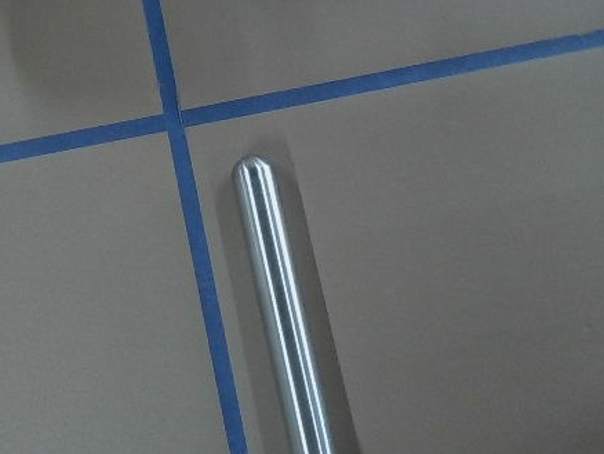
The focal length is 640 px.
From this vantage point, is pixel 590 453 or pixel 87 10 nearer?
pixel 87 10

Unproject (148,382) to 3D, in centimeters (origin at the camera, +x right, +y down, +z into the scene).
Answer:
(-8.5, 8.6, 35.5)

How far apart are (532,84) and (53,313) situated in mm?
297

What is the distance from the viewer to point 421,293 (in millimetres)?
363

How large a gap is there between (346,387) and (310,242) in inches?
3.26

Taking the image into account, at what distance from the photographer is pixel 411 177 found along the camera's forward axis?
0.36m

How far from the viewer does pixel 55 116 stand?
0.35m

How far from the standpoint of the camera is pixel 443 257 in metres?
0.36

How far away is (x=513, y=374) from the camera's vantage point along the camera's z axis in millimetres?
367

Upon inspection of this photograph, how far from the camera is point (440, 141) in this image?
36.2 centimetres

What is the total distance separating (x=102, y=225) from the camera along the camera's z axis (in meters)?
0.35

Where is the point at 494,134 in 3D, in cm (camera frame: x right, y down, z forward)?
(10.8, -5.2, 36.4)

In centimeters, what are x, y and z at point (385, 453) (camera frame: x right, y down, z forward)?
(4.6, 12.5, 36.4)

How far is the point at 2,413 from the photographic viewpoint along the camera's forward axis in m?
0.35

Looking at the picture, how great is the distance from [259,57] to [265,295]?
0.13 metres

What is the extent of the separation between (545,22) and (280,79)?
0.502 feet

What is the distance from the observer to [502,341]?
36.7 centimetres

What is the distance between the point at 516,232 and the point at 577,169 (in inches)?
1.96

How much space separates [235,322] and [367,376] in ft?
0.26
